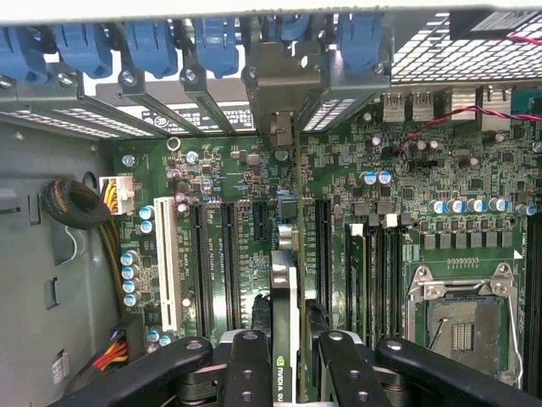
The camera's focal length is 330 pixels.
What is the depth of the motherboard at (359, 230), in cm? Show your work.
Actual span ≈ 26.6 cm
Endpoints: (135, 201), (526, 252)
Apparent span = √((526 − 135)² + (252 − 201)²) = 394 px
Depth = focal length × actual span ÷ apparent span = 330 × 26.6 ÷ 394 = 22.3 cm
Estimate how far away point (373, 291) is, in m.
0.225
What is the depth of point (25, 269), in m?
0.148
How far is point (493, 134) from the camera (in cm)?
21.3
